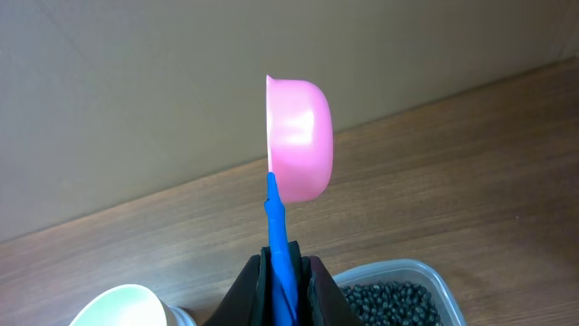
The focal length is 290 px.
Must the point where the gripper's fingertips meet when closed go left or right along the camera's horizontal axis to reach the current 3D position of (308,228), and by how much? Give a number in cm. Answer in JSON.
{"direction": "right", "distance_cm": 3.8}

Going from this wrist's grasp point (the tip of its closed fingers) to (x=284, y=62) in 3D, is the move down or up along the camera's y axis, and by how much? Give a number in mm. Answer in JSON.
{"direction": "up", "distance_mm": 192}

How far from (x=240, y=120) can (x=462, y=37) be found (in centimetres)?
40.1

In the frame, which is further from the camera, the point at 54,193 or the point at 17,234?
the point at 17,234

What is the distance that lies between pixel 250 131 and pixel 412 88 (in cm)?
31.3

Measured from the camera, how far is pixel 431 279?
1.081ft

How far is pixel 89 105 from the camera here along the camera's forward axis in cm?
46.7

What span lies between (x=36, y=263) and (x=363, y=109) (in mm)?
759

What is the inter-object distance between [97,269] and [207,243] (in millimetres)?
238

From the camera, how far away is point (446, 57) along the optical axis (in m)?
0.503

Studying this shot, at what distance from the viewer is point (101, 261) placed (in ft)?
1.887

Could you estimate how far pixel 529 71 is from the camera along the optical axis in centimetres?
54.3

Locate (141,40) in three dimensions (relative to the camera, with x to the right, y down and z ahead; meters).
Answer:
(-0.201, -0.169, 0.403)

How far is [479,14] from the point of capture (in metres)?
0.452

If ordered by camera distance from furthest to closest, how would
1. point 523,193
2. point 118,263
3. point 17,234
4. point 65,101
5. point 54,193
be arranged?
point 17,234
point 54,193
point 118,263
point 65,101
point 523,193

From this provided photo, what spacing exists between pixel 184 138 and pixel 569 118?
2.132 feet

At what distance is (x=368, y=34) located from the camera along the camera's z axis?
0.450m

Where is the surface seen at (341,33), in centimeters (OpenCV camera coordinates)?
(8.4, -19.5, 44.3)

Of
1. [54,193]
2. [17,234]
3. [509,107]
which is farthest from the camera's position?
[17,234]

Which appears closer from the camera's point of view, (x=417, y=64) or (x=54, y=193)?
(x=417, y=64)

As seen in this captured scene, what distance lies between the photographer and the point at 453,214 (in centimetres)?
43.1

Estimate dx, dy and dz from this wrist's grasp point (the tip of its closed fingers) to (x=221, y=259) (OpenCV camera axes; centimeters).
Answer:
(-11.1, 13.0, 40.5)

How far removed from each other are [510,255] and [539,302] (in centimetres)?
5.6

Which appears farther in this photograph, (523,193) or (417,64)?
(417,64)

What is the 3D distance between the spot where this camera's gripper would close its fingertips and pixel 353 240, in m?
0.381

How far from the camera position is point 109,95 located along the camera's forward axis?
0.459 m

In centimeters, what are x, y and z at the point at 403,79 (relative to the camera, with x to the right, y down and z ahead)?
(20.9, -14.9, 52.3)
